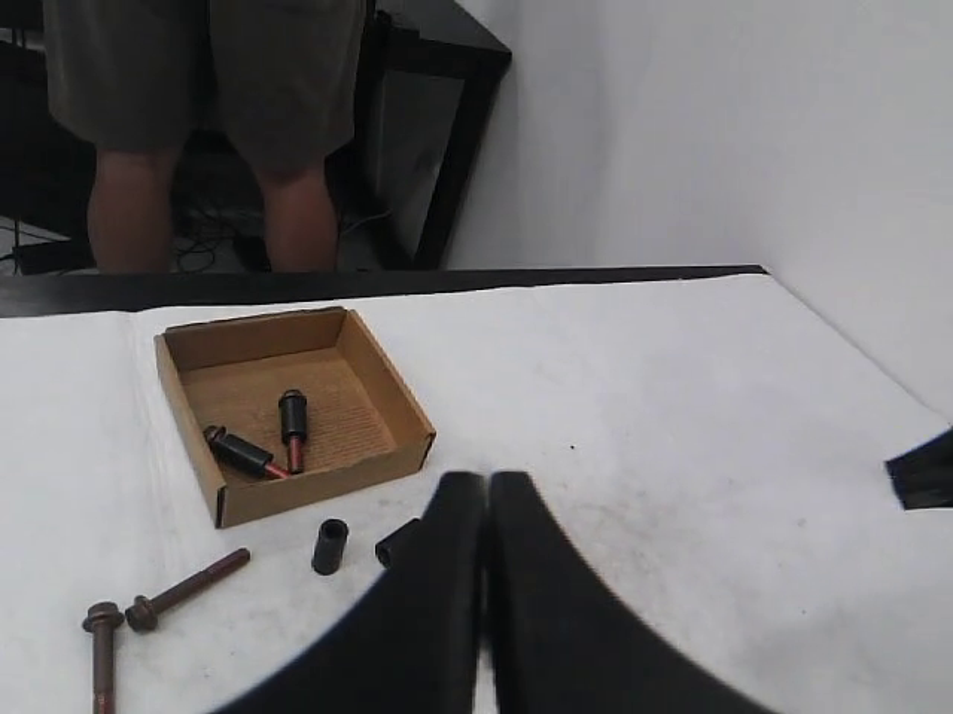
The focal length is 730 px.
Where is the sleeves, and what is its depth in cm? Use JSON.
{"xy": [329, 546], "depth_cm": 44.4}
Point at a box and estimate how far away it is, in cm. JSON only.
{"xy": [387, 391], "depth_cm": 56.8}
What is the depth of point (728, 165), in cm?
103.1
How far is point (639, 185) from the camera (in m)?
1.199
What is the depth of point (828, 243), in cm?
91.4
